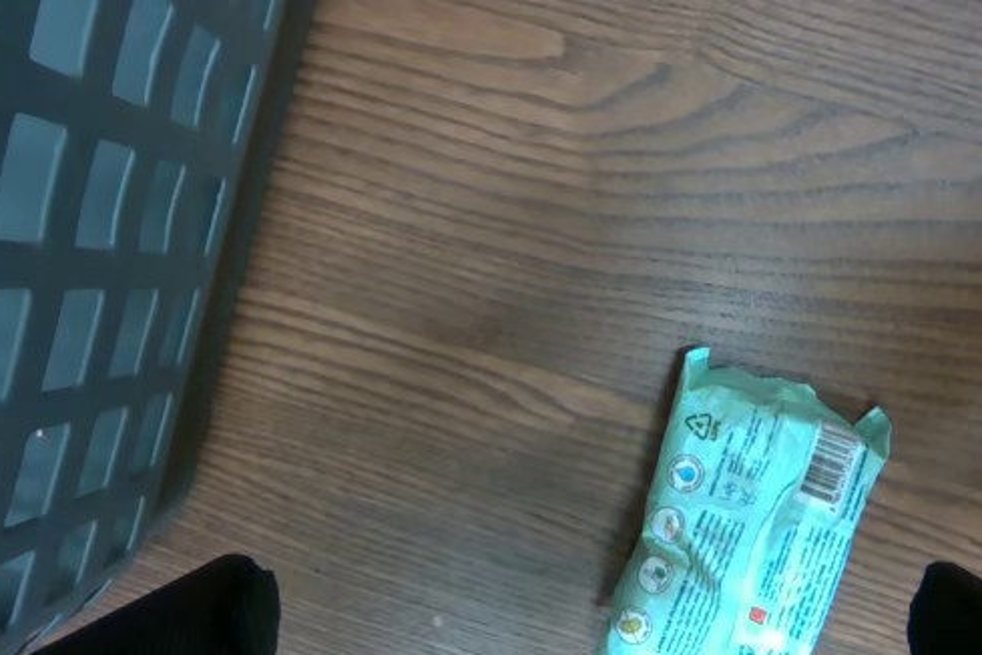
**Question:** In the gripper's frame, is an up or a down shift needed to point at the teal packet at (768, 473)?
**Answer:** Down

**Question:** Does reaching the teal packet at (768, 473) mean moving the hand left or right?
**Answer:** Right

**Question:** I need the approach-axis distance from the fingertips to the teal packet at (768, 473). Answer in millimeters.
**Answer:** 115 millimeters

